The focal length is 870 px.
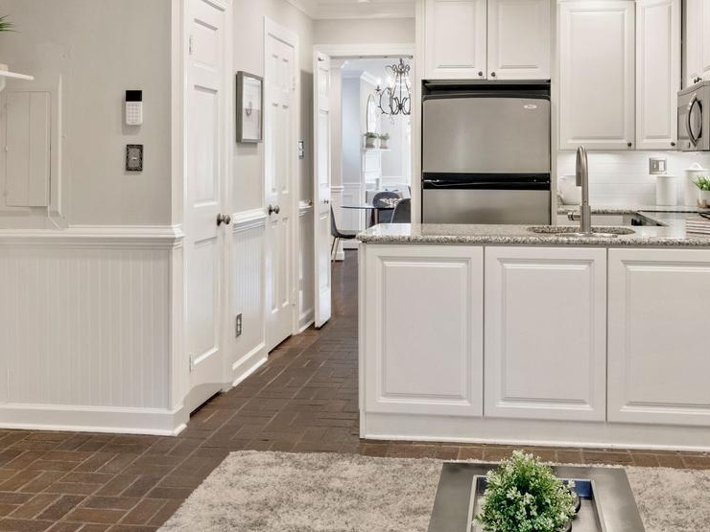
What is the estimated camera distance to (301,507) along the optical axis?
11.1ft

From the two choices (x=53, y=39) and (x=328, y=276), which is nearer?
(x=53, y=39)

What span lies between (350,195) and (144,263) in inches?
302

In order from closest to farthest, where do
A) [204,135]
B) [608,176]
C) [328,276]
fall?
[204,135], [608,176], [328,276]

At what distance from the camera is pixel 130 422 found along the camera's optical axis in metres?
4.40

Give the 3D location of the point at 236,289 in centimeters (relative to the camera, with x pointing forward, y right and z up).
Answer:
(522, -68, -10)

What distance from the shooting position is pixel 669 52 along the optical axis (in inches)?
230

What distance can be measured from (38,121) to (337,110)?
381 centimetres

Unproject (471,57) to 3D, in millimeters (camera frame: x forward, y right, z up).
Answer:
(5488, 761, 1363)

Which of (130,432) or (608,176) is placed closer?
(130,432)

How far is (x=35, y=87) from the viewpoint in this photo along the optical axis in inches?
168

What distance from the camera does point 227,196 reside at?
4975 mm

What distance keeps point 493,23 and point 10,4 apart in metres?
2.84

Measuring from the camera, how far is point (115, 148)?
13.9 feet

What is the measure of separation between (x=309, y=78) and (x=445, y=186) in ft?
6.13

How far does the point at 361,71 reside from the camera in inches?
460

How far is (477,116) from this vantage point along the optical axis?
5.54 meters

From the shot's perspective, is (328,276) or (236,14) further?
(328,276)

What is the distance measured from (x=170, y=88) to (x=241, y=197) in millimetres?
1202

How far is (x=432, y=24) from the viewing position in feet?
18.1

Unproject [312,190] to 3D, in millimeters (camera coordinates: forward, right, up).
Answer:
(7020, -327, 642)

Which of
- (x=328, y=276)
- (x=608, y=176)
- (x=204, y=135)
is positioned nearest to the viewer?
(x=204, y=135)

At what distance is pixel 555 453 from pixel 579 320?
23.3 inches
